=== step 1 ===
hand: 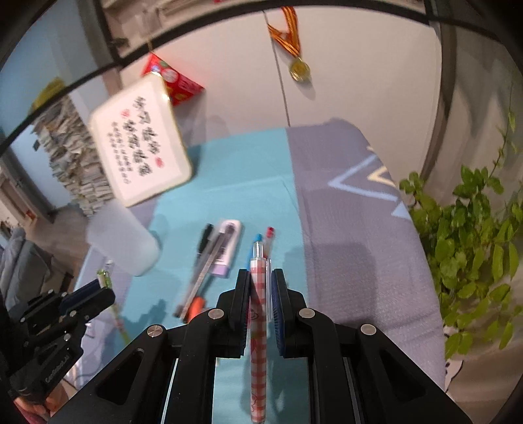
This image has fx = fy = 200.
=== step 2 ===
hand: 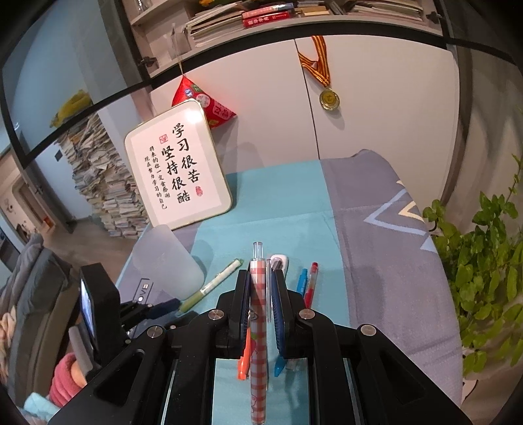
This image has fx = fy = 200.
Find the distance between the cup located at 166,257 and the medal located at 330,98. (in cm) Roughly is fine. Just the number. 54
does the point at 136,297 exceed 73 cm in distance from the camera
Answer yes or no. no
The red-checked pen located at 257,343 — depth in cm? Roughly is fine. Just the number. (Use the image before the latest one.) 10
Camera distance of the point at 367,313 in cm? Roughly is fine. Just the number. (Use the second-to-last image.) 16
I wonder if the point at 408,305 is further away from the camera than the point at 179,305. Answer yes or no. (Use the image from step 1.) no
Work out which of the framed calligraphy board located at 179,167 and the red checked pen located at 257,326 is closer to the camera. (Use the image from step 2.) red checked pen
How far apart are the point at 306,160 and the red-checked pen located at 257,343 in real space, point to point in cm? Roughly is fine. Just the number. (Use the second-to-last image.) 29
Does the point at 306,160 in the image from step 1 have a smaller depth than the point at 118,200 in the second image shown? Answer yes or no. yes
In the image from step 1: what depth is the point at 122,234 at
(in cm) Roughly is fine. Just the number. 21
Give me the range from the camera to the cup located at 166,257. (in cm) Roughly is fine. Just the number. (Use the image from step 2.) 22
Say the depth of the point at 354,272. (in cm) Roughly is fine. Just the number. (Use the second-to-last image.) 19
